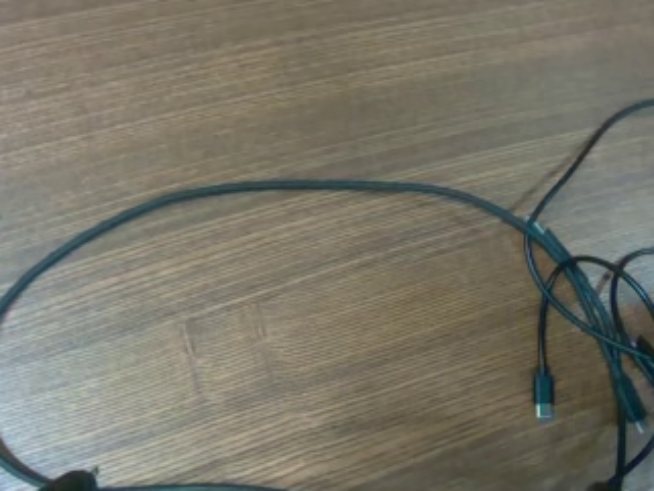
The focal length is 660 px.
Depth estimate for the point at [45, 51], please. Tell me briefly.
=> Close to 36.4 cm.
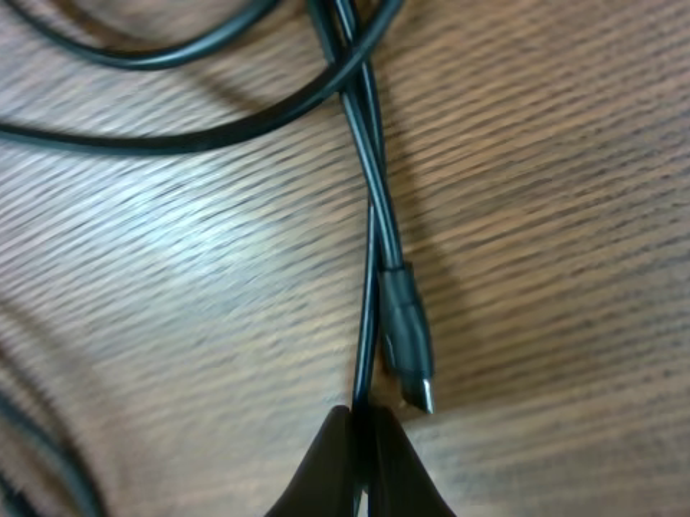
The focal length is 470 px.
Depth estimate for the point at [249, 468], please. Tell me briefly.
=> Close to 11.4 cm.
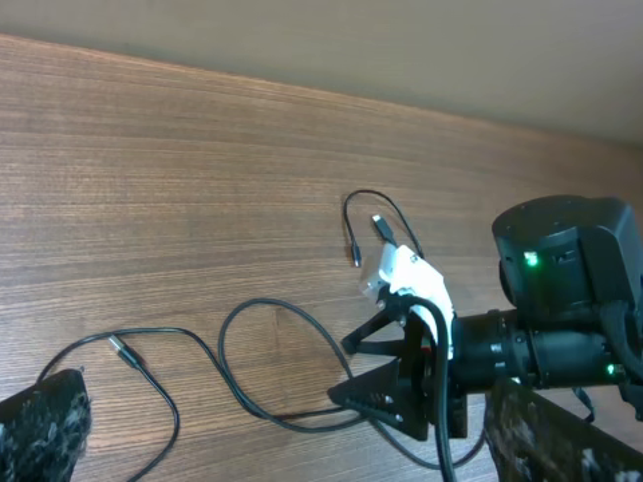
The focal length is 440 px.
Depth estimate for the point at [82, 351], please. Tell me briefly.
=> Close to 31.9 cm.
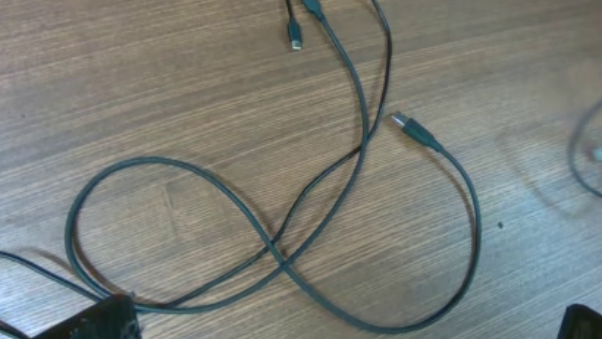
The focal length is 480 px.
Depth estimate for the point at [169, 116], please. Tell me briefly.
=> Close to 36.2 cm.
